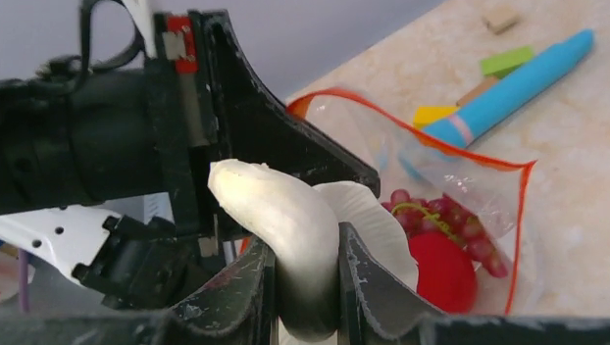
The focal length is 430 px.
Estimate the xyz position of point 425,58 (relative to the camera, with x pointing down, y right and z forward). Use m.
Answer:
(-0.146, 0.154, 0.536)

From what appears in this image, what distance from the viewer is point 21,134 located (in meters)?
0.163

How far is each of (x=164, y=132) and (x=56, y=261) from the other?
27.0cm

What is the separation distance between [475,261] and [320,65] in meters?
0.415

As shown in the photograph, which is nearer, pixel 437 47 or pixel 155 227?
pixel 155 227

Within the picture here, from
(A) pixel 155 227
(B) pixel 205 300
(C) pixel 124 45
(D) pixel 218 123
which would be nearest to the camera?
(B) pixel 205 300

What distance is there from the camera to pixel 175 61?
15.6 centimetres

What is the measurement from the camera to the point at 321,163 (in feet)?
0.684

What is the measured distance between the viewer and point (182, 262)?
40.5 cm

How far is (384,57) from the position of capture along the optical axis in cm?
57.2

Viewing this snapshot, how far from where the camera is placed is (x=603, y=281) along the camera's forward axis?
31.5 cm

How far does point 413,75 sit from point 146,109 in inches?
16.61

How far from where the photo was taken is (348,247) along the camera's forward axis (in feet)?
0.375

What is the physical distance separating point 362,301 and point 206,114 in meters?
0.107

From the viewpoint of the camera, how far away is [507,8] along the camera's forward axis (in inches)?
19.81

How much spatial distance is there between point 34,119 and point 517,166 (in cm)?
38.6

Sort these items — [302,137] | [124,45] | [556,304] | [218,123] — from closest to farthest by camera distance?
[218,123] < [302,137] < [556,304] < [124,45]

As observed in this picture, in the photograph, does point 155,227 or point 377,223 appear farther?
point 155,227

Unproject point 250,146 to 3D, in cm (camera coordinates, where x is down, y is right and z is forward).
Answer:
(-1.2, -2.5, 19.6)

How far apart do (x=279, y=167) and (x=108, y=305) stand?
0.839 feet

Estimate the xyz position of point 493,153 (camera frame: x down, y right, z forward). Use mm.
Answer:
(-19, 191, 418)

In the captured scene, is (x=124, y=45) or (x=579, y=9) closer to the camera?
(x=579, y=9)

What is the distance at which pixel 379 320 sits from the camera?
0.069 meters
